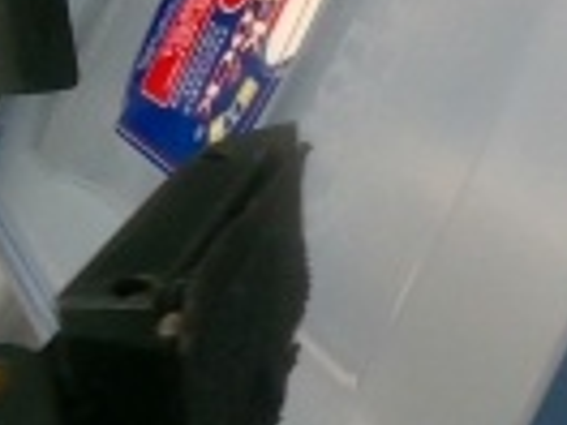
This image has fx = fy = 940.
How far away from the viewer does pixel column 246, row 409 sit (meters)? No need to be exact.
0.08m
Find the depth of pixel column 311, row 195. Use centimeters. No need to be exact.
11cm
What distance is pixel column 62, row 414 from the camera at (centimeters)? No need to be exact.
7cm
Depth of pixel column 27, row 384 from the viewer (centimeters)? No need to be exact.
7cm
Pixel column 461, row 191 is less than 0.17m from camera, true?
yes
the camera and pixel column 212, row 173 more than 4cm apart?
yes
